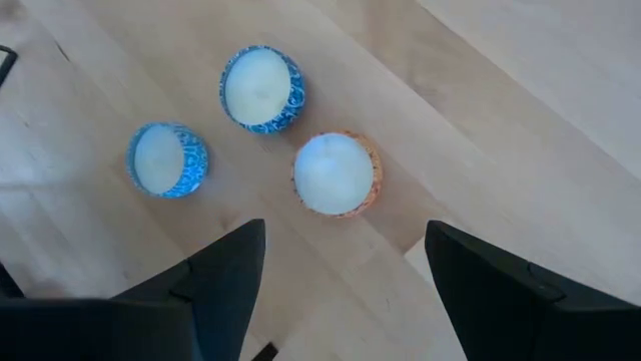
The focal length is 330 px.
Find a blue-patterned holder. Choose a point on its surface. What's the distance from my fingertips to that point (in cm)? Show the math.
Where the fingertips would meet: pixel (350, 234), depth ≈ 10.9 cm
Blue-patterned holder: pixel (278, 123), depth ≈ 23.6 cm
Ahead = object depth - fingertip depth = 23.6 - 10.9 = 12.7 cm
Right of the fingertips ≈ -4.0 cm
Down from the fingertips ≈ -5.9 cm
Distance = √(ahead² + right² + down²) = √(12.7² + (-4.0)² + (-5.9)²) = 14.6 cm
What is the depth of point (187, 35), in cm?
28.8
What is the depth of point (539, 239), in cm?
21.7
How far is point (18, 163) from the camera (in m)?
0.349
